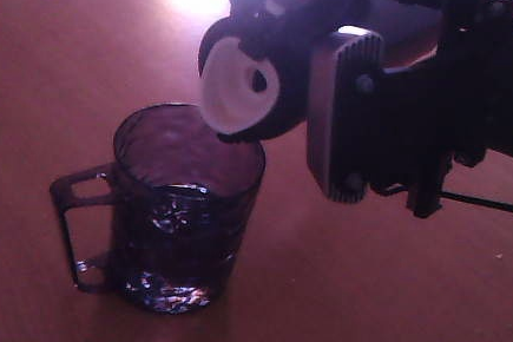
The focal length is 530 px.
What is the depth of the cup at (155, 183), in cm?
29.1
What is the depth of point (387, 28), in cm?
26.9
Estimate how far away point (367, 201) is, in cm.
42.1
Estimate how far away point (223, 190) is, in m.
0.31
